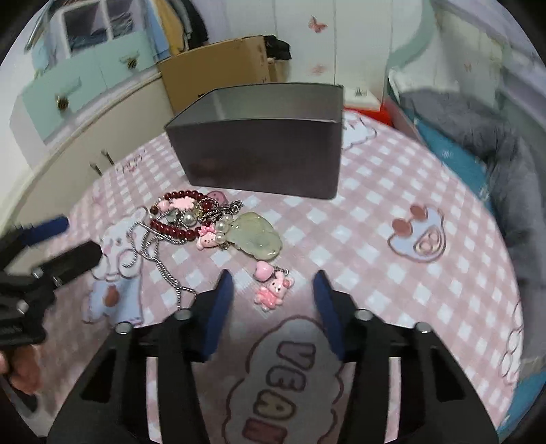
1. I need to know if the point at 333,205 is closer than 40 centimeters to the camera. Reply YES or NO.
YES
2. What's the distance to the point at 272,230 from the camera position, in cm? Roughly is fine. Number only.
15
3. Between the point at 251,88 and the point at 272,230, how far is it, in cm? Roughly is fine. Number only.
15
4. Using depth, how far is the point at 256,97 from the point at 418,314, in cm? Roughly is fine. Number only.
24
